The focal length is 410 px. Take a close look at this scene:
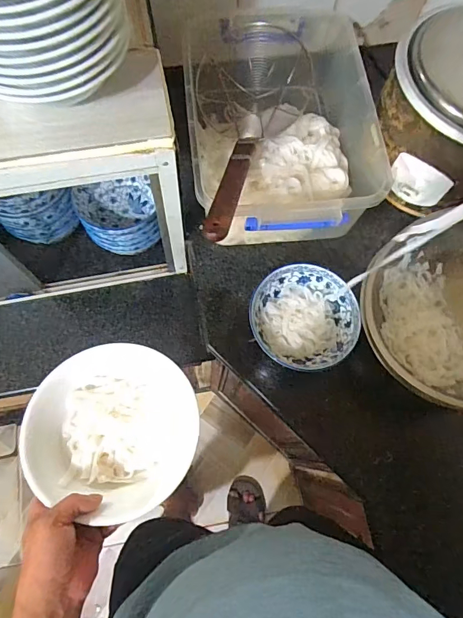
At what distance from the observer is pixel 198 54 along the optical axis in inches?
29.82

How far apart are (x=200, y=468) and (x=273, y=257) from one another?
29.57 inches

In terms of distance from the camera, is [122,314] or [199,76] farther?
[122,314]

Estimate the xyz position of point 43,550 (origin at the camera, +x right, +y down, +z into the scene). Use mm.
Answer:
(-177, 227, 388)

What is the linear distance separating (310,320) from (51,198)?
1.647 feet

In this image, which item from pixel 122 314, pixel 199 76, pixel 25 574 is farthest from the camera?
pixel 122 314

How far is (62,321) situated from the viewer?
858mm

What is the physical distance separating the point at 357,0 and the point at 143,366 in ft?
2.751

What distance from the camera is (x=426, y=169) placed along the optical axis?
2.182ft

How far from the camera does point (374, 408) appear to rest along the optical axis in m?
0.699

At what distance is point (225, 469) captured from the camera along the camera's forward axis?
1.244m

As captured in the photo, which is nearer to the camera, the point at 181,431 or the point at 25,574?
the point at 25,574

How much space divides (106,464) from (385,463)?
430 millimetres

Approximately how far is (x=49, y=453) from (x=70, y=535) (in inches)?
4.02

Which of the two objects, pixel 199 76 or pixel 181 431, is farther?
pixel 199 76

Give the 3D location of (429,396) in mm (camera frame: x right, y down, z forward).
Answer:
(286, 126, 597)

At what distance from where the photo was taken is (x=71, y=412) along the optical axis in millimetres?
513

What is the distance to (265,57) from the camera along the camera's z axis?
0.777 meters

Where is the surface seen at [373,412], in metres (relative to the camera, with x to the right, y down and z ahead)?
(0.238, 0.174, 0.695)

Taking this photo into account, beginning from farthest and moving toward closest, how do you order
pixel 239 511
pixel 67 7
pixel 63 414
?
pixel 239 511, pixel 63 414, pixel 67 7

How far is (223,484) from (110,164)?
996 millimetres

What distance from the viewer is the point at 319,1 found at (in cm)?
82.2

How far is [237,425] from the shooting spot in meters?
1.283
